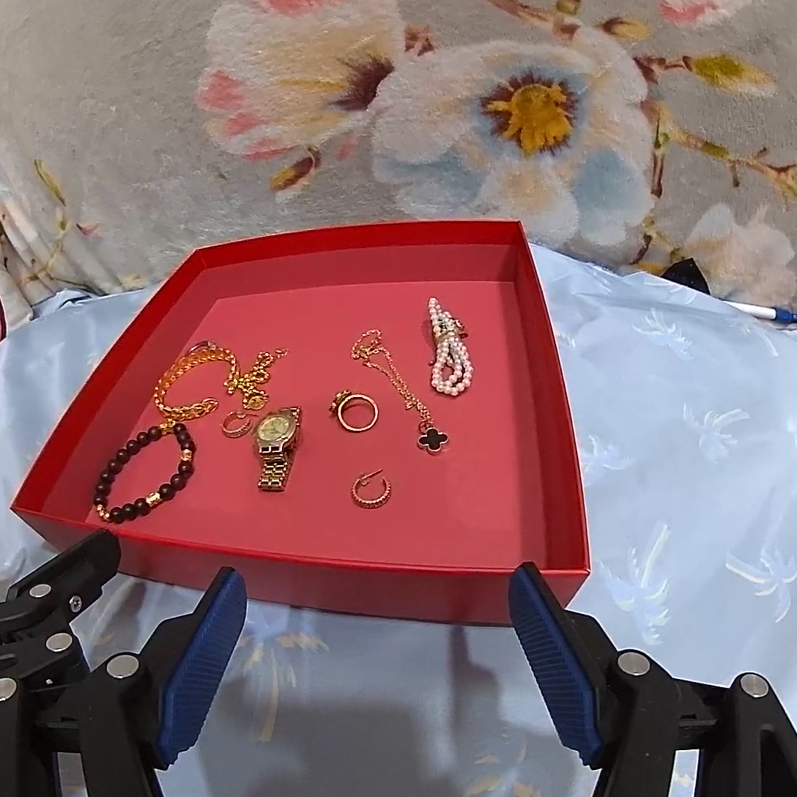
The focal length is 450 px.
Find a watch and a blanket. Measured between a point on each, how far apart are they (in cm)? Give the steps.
Watch: pixel (276, 441), depth ≈ 21.5 cm
Blanket: pixel (120, 115), depth ≈ 27.4 cm
Offset in the image plane ≈ 35.9 cm
Depth offset = 27.4 - 21.5 = 5.9 cm
Straight-line distance = √(offset in the image plane² + depth offset²) = √(35.9² + 5.9²) = 36.4 cm
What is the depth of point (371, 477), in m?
0.21
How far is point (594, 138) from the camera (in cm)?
24.5
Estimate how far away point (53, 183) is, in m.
0.33
